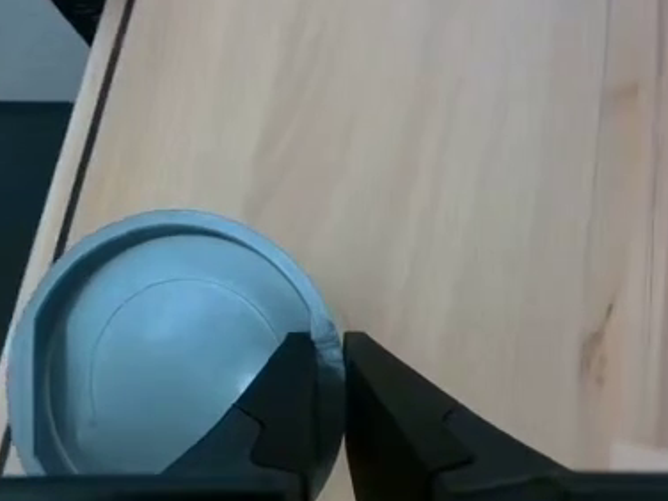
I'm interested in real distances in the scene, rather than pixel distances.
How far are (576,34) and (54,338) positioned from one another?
204 millimetres

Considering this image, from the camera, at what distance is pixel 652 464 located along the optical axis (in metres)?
0.226

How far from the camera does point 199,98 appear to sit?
0.227 meters

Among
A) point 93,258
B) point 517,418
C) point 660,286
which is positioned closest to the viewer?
point 93,258

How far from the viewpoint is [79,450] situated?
0.368ft

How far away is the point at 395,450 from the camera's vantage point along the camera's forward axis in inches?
2.78

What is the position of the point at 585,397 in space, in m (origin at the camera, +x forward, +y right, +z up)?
(0.234, 0.097, -0.057)

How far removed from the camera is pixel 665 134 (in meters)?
0.255

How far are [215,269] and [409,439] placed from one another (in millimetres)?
59

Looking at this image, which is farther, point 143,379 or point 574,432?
point 574,432

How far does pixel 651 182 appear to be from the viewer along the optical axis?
0.822ft

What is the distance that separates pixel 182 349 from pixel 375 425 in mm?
51

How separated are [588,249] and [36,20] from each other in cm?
143.7

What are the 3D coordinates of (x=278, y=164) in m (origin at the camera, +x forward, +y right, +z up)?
(0.218, -0.022, 0.033)

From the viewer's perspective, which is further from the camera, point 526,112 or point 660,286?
point 660,286

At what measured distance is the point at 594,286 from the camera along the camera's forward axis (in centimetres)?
24.3

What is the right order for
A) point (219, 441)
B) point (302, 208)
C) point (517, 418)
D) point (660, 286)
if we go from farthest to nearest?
point (660, 286), point (302, 208), point (517, 418), point (219, 441)

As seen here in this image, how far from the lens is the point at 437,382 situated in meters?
0.195

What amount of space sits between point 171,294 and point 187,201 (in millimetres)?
109

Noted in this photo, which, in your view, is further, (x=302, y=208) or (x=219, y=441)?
(x=302, y=208)

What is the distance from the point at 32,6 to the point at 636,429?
151.6 cm

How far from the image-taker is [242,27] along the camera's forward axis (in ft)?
0.765

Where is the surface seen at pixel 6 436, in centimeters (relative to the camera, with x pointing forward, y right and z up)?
(21.3, -12.9, -7.3)
